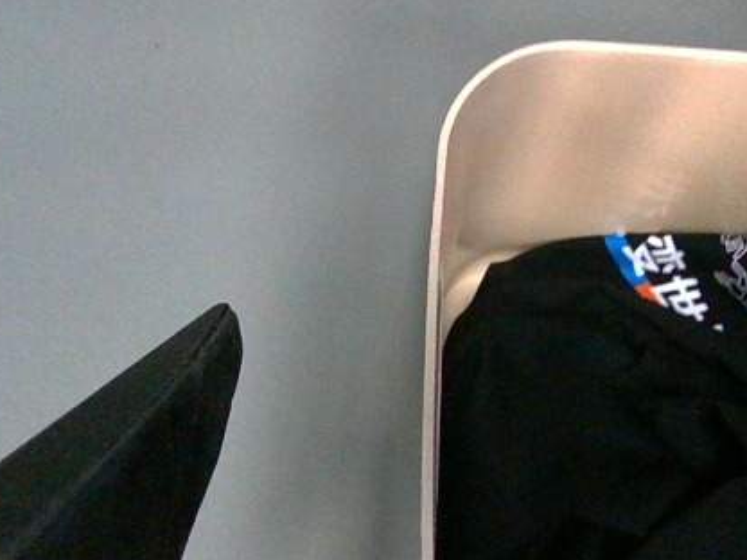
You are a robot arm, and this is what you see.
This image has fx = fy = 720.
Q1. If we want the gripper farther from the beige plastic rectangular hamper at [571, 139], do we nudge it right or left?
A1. left

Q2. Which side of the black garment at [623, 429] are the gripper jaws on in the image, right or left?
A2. left

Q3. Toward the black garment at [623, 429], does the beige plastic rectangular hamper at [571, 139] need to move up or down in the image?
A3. down

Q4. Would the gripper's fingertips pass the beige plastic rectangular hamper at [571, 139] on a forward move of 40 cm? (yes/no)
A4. yes

